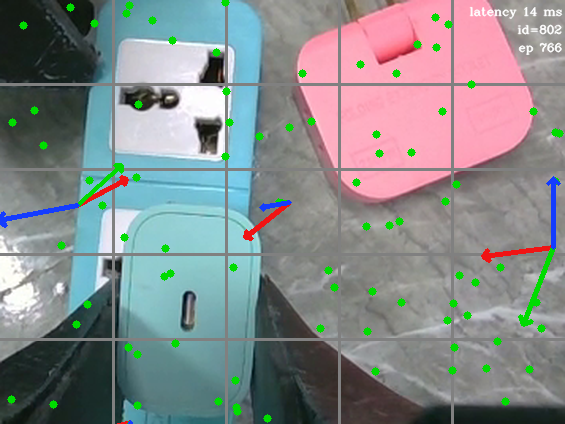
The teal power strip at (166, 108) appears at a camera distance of 0.176m.
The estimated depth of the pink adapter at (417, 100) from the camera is 0.196m.
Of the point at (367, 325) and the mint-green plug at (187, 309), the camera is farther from the point at (367, 325).
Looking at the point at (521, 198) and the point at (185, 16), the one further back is the point at (521, 198).
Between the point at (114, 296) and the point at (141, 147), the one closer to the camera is the point at (114, 296).
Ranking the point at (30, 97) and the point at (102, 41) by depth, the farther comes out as the point at (30, 97).
